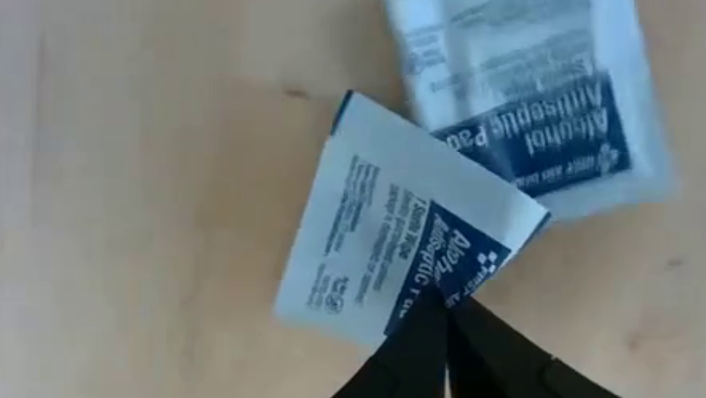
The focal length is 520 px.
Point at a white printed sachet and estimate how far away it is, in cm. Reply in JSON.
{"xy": [414, 226], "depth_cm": 10.3}
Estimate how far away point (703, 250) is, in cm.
10.9
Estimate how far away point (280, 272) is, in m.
0.112
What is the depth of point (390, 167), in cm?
10.1
